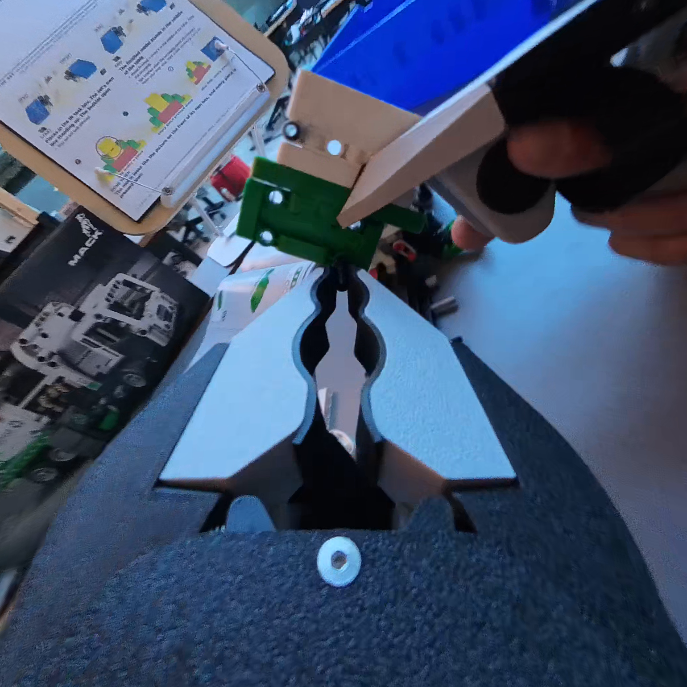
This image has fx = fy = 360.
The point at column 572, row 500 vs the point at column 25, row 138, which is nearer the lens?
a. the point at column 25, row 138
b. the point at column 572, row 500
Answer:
b
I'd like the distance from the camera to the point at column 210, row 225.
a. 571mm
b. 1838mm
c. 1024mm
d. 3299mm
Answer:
a
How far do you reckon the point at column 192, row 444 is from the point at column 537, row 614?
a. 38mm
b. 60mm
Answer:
b
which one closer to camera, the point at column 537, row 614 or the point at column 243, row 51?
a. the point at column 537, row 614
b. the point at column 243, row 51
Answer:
a
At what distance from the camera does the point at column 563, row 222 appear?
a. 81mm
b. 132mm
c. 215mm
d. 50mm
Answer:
c
